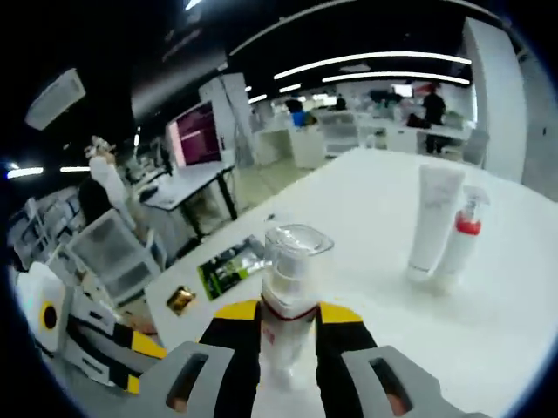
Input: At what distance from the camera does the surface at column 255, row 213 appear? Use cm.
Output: Close to 53cm.
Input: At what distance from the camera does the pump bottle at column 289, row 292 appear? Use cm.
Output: Close to 8cm.
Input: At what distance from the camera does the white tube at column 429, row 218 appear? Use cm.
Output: Close to 18cm.
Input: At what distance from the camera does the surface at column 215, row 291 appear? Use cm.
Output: Close to 31cm.
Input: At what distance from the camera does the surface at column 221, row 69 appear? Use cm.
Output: Close to 33cm.
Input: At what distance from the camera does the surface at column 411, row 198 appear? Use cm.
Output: Close to 44cm.
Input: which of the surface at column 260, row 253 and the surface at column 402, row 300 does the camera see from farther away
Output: The surface at column 260, row 253 is the farther one.
